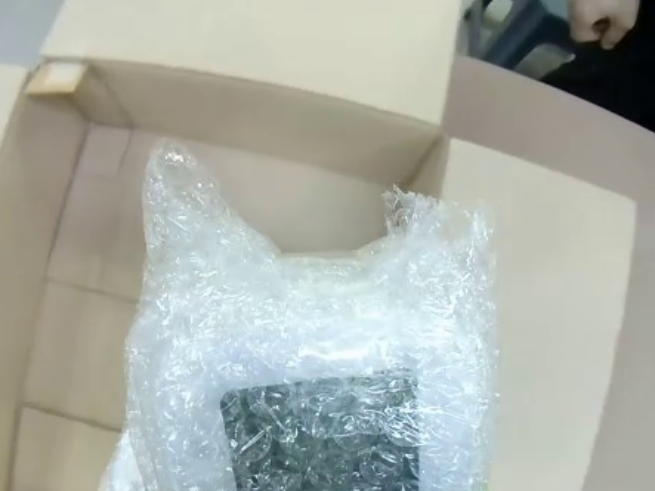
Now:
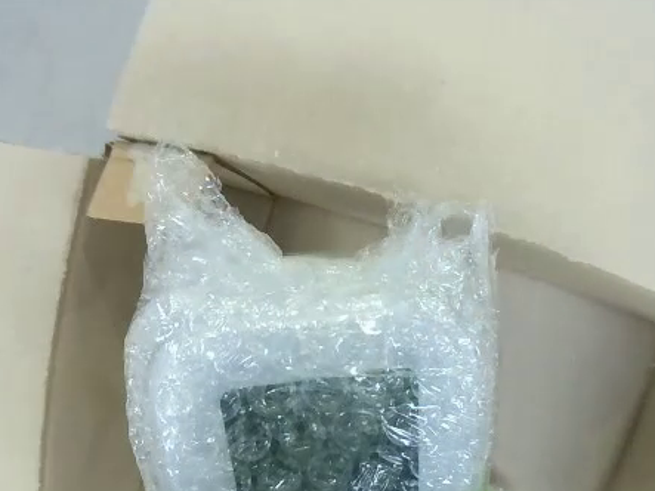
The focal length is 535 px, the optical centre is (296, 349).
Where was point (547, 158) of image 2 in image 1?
[240, 42]
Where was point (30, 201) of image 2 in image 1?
out of view
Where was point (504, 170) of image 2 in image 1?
[218, 50]
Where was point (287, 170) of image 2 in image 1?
[117, 64]
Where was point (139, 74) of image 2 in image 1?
[54, 32]
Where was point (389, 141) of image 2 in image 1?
[164, 45]
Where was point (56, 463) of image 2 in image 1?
out of view
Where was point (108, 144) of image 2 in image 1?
[35, 64]
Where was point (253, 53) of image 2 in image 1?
[106, 19]
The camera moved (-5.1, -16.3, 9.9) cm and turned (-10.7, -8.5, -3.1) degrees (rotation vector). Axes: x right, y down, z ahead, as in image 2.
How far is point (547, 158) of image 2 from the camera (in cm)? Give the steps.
Same point in image 1: (240, 42)
Lens distortion: too large to triangulate
Estimated depth ≈ 12.6 cm
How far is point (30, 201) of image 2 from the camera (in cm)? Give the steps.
Same point in image 1: out of view, so can't triangulate
Estimated depth ≈ 14.9 cm
